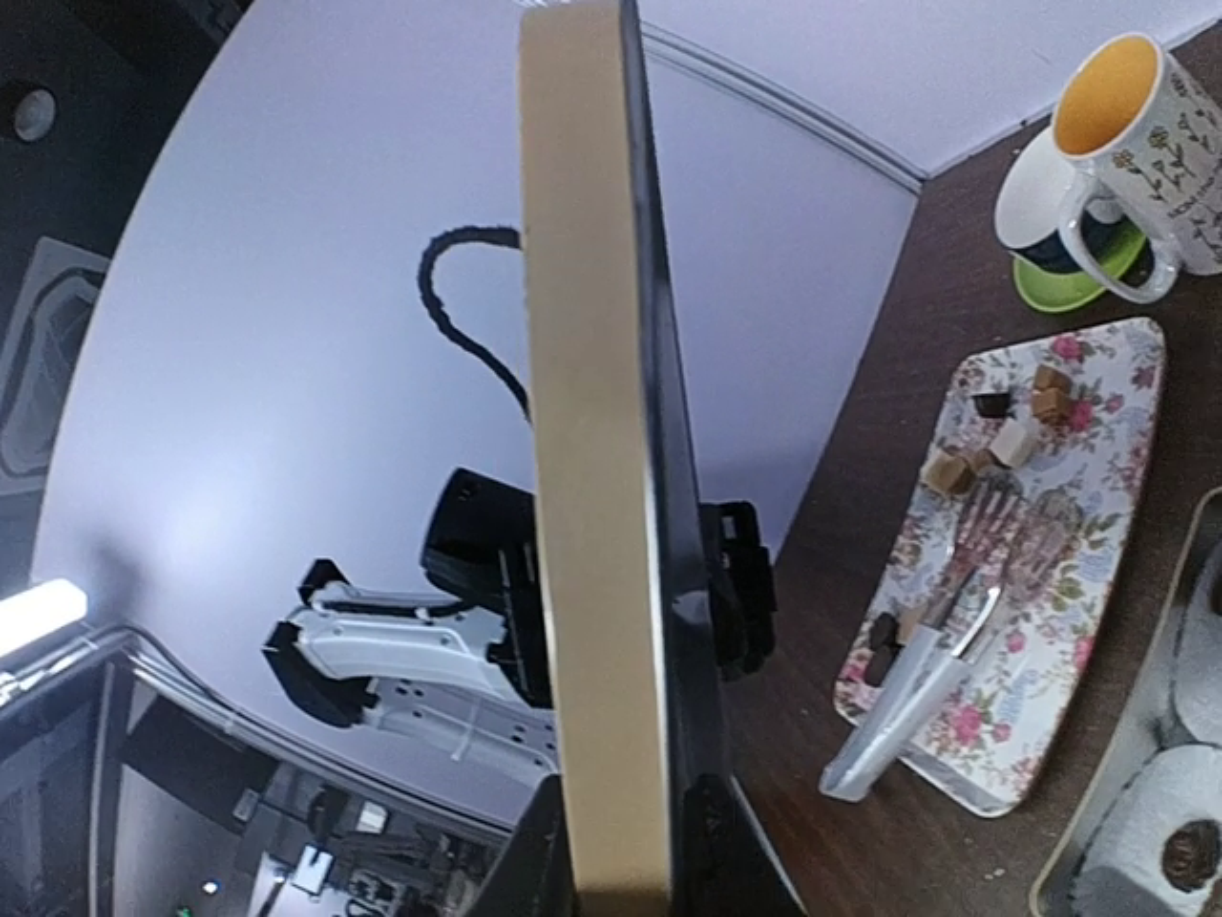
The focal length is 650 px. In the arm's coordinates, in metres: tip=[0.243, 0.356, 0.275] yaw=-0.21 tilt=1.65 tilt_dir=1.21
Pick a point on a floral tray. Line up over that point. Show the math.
Floral tray: pixel (1098, 554)
Where the gripper would land: right of the picture
Error right in the picture ≈ 0.071 m, ignoring height (the point only appears left of the landing spot because of the viewpoint)
Error up in the picture ≈ 0.188 m
Picture right, in the arm's axes = (cos(yaw), sin(yaw)) = (cos(-0.21), sin(-0.21)) = (0.978, -0.208)
Picture up, in the arm's axes = (-sin(yaw), cos(yaw)) = (0.208, 0.978)
Move = error right · picture right + error up · picture up = 0.071 · (0.978, -0.208) + 0.188 · (0.208, 0.978) = (0.109, 0.169) m
Target = tip + move = (0.243, 0.356) + (0.109, 0.169) = (0.352, 0.525) m
Length of the move = √(0.109² + 0.169²) = 0.201 m
Lined up before the move (within 0.02 m)? 0.201 ≥ 0.02, so no
